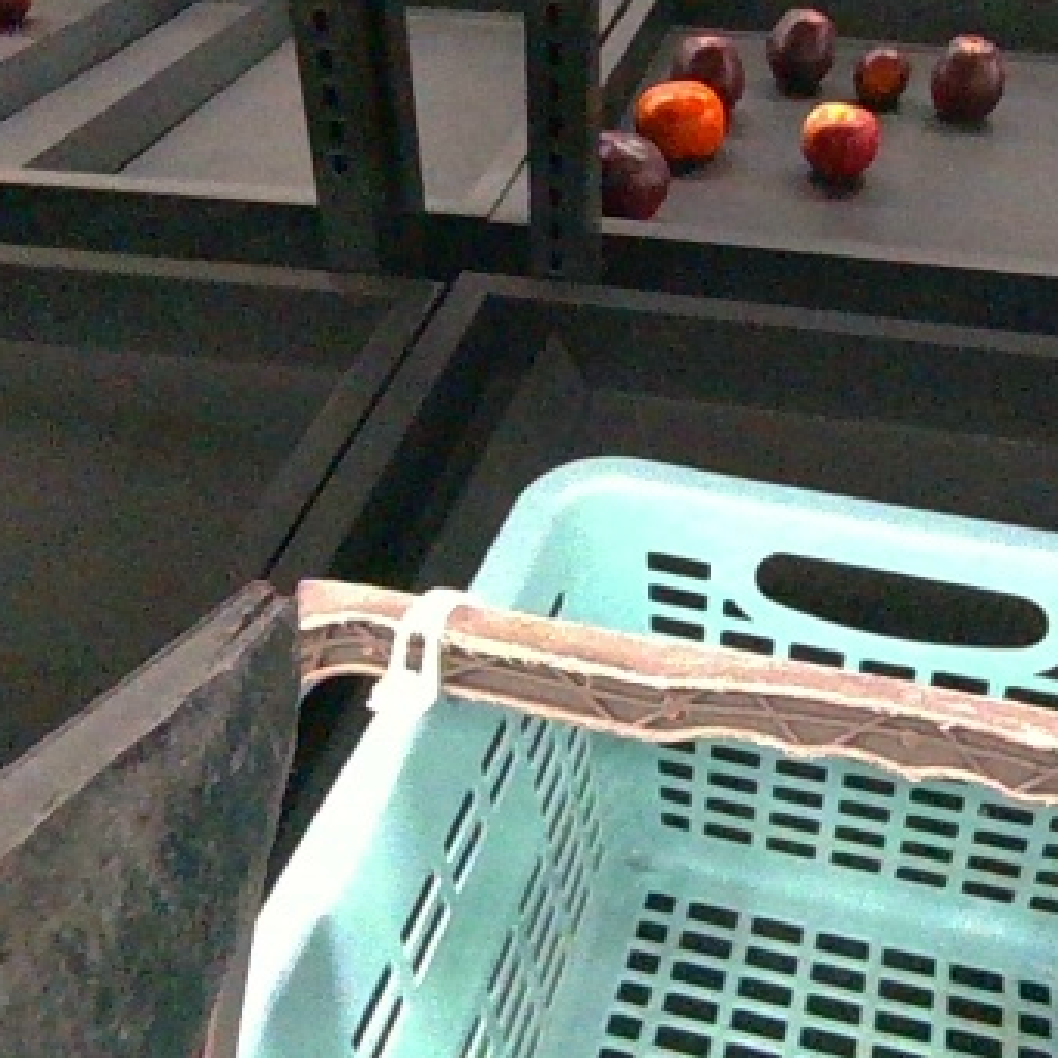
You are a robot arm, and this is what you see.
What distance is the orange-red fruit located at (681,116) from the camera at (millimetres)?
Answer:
About 1260 millimetres.
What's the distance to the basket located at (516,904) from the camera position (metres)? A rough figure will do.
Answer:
Maybe 0.44 metres.
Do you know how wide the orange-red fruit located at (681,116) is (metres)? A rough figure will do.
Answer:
It's about 0.09 metres across.
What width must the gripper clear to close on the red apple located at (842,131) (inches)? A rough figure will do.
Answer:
About 3 inches, judging by the image.
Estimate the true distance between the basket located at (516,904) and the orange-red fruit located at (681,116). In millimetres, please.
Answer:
Best guess: 931 millimetres.
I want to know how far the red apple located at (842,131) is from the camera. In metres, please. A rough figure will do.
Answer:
That's 1.28 metres.
